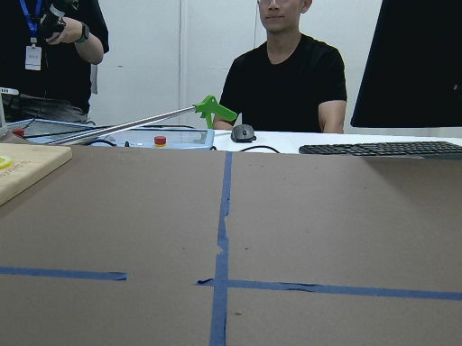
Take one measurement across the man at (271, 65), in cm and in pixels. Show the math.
Physical span ≈ 43.5 cm
Opposite edges: (232, 64), (343, 67)
Apparent span = √((343 − 232)² + (67 − 64)²) = 111 px
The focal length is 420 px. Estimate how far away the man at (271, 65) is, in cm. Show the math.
Depth = focal length × physical span ÷ apparent span = 420 × 43.5 ÷ 111 = 164.6 cm
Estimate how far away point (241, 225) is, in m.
0.414
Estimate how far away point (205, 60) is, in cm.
241.1
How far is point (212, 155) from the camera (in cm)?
65.6
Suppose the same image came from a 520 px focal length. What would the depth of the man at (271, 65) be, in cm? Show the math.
Depth = focal length × physical span ÷ apparent span = 520 × 43.5 ÷ 111 = 203.8 cm
